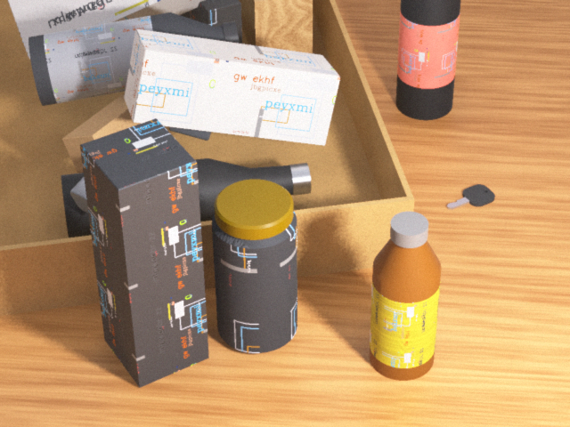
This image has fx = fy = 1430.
Could you estimate how far the key located at x=474, y=197 is from the camera?

138 cm.

Could you estimate how far the jar located at x=256, y=265 is from the camera?

115 cm.

Could you estimate how far the box located at x=230, y=87 is from the camera?

131 cm.

Could you estimate how far the bottle located at x=103, y=54 is from the camera?

138 cm.

Could you estimate how far the point at x=366, y=176 is from the camera?

141 cm.

